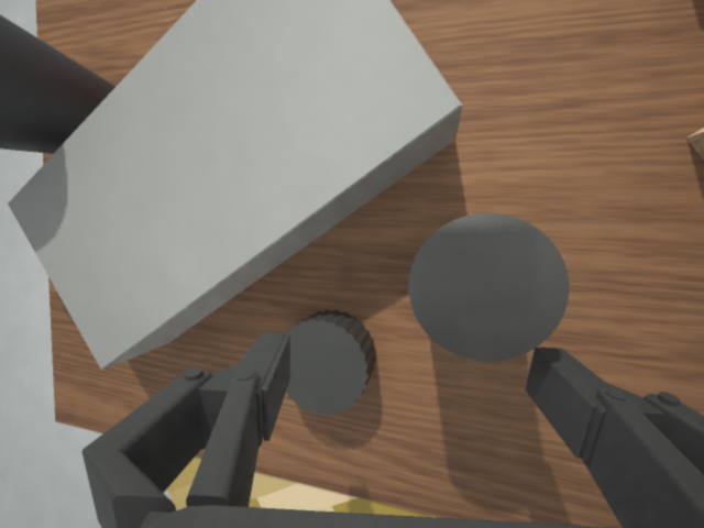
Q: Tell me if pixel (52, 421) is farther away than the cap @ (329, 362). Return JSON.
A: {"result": true}
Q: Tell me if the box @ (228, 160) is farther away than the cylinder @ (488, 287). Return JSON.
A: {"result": true}
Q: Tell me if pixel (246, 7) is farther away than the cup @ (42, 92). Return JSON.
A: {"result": false}
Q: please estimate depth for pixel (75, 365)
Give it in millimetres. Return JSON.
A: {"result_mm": 270}
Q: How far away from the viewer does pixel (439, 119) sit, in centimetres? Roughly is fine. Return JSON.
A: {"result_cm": 14}
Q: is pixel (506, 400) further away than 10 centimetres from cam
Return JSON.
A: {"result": true}
